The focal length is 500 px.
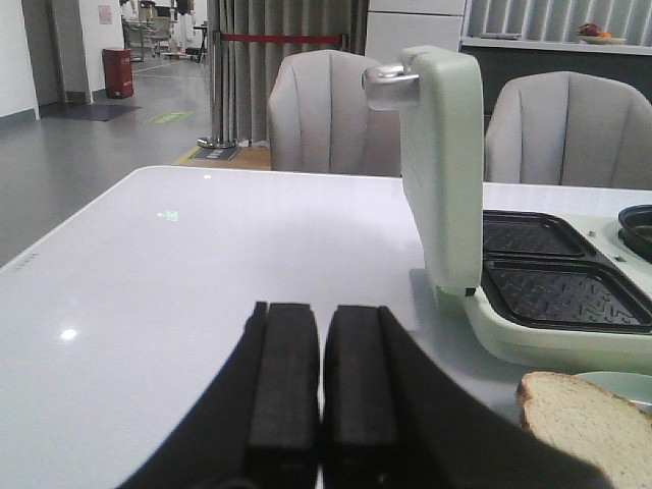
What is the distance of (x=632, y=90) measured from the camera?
129.6 centimetres

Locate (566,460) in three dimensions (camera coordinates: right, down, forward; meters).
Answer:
(0.031, 0.031, 0.065)

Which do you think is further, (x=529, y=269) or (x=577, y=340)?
(x=529, y=269)

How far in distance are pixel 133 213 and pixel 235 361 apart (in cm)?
65.2

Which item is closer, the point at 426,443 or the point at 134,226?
the point at 426,443

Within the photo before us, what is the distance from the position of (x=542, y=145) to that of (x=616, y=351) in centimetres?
107.3

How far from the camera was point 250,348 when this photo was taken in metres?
0.10

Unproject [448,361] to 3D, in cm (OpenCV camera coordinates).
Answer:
(10.2, 11.6, 41.9)

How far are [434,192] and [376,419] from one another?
0.901 feet

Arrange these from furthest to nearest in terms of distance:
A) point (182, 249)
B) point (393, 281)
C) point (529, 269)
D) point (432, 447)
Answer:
point (182, 249)
point (393, 281)
point (529, 269)
point (432, 447)

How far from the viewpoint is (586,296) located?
16.74 inches

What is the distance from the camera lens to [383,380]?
9.0 centimetres

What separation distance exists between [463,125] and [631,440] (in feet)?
0.78

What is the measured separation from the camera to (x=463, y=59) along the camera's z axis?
32.6 cm

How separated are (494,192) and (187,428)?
84.3 centimetres

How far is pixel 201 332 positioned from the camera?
44.1cm

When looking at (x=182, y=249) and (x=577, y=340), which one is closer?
(x=577, y=340)

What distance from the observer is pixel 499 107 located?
4.294 ft

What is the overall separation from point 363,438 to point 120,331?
0.41 m

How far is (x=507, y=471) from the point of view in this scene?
6.3 centimetres

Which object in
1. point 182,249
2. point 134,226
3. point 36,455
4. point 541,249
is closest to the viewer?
point 36,455

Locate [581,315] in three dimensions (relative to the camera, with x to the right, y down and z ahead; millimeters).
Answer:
(201, 74, 398)

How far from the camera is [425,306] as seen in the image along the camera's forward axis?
0.50 meters
